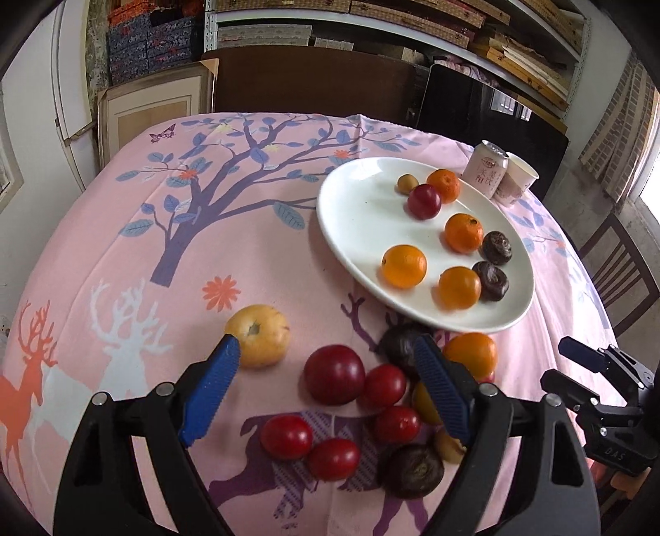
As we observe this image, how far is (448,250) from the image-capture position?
0.25 m

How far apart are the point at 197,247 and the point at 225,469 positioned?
18.9 centimetres

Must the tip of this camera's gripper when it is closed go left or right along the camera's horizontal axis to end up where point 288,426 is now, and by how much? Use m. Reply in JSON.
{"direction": "left", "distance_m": 0.021}

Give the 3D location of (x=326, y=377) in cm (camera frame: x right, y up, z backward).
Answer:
(0.0, -6.0, -13.5)

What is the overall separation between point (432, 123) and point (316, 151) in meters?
0.81

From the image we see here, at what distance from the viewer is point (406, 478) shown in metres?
0.11

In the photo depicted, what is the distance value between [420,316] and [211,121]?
0.48 m

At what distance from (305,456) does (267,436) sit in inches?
1.31

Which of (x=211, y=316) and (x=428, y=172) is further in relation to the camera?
(x=428, y=172)

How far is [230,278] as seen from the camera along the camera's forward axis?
201 mm

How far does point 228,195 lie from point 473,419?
293mm

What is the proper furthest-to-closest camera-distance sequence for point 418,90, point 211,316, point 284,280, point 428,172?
point 418,90
point 428,172
point 284,280
point 211,316

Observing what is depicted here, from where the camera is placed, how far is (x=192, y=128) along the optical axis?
1.226ft

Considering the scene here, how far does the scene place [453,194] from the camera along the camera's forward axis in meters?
0.28

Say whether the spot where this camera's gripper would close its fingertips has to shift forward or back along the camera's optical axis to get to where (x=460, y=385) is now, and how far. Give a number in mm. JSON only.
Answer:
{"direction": "back", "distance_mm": 57}

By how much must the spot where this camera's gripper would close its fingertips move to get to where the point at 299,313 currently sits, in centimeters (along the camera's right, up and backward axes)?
(-2.0, 0.3, -6.1)

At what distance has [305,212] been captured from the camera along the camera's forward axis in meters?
0.27

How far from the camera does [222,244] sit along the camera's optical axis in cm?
22.2

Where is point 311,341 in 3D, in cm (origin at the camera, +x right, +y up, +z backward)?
(-1.1, -5.0, -18.0)

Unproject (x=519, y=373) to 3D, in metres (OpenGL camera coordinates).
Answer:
(0.185, -0.098, -0.177)

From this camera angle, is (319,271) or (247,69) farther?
(247,69)

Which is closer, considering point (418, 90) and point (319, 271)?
point (319, 271)

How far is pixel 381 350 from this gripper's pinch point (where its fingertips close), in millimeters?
61

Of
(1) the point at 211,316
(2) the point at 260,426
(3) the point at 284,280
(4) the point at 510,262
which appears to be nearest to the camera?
(2) the point at 260,426

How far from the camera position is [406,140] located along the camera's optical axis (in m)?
0.44

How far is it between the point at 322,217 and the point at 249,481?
0.21m

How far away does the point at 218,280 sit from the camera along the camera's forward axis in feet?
0.65
